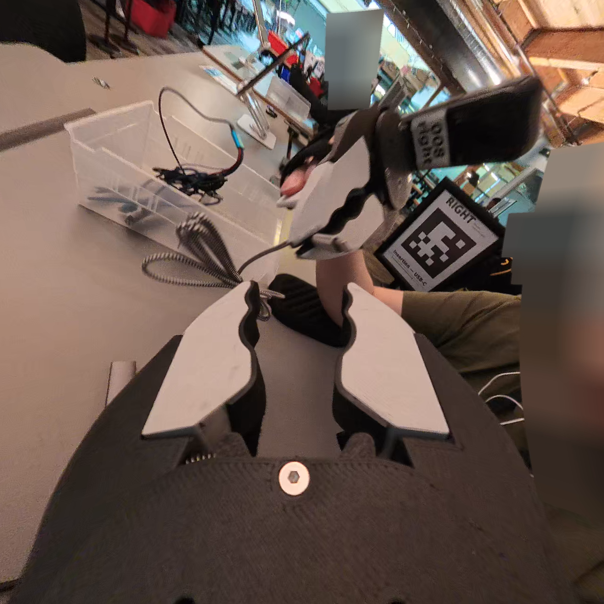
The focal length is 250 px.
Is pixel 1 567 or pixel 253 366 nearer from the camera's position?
pixel 253 366

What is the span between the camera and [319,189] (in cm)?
15.3

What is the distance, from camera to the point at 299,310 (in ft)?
1.49

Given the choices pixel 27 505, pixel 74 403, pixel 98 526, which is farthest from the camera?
pixel 74 403

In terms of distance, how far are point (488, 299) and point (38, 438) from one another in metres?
0.56

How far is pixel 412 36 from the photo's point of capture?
4799 millimetres

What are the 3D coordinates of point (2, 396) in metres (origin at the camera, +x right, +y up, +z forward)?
(-0.238, -0.075, 0.201)

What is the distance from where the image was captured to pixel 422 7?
4367 mm

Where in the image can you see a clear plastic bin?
(98, 153)

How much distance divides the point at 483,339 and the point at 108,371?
494 mm

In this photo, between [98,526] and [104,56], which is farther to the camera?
[104,56]

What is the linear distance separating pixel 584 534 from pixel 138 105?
0.75m

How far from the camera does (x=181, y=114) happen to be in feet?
2.56

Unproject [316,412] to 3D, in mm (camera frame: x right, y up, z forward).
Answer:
(22, -159, 366)

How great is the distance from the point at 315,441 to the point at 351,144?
0.34 metres

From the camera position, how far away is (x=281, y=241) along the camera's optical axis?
1.936 feet

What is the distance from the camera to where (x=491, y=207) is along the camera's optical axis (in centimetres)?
490.6

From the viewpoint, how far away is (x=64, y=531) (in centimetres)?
4.6

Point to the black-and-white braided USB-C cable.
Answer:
(198,254)
